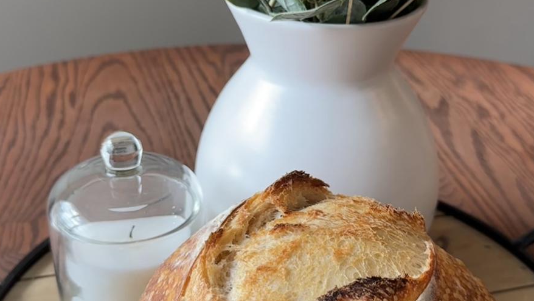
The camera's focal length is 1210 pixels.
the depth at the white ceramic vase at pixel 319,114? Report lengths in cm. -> Approx. 79.7 cm
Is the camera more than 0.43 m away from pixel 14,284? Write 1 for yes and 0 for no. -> 1
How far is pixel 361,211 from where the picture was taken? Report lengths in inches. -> Approx. 29.2 in
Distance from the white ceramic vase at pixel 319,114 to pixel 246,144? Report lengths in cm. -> Approx. 5.5 cm
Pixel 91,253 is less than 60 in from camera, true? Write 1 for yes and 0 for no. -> 1
